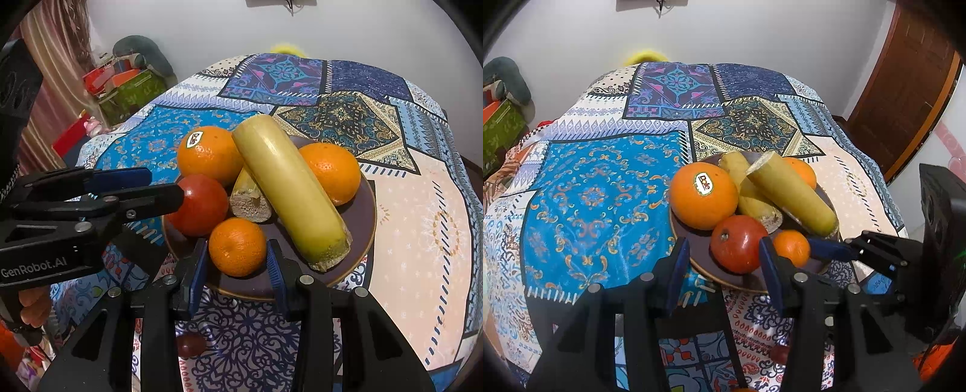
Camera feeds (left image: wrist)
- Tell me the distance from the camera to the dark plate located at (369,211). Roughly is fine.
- Around 124 millimetres.
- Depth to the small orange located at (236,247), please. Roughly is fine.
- I'd say 105 millimetres.
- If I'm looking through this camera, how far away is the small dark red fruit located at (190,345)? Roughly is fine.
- It's about 98 millimetres away.
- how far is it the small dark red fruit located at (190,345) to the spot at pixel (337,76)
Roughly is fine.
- I get 507 millimetres.
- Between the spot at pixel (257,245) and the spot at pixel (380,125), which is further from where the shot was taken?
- The more distant is the spot at pixel (380,125).
